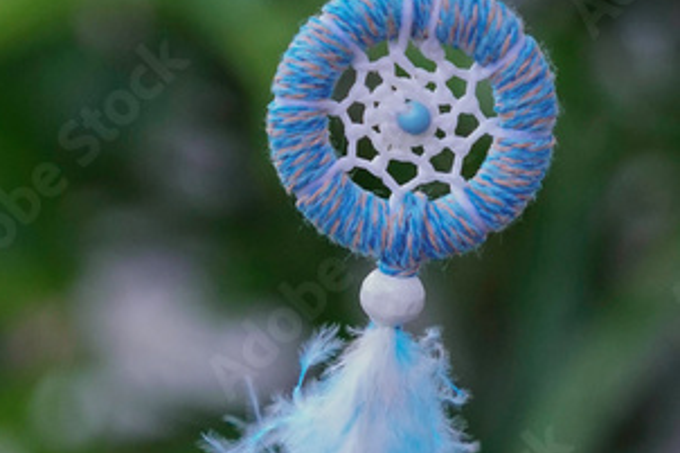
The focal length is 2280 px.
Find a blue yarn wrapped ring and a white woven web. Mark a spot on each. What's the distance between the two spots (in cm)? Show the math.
Blue yarn wrapped ring: at (390, 131), depth ≈ 35.8 cm
White woven web: at (397, 145), depth ≈ 35.8 cm
Offset in the image plane ≈ 0.2 cm
Depth offset = 35.8 - 35.8 = 0.0 cm
Total distance = √(offset in the image plane² + depth offset²) = √(0.2² + 0.0²) = 0.2 cm
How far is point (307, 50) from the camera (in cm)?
35.7
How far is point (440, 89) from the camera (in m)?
0.357
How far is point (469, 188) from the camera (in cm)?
36.0
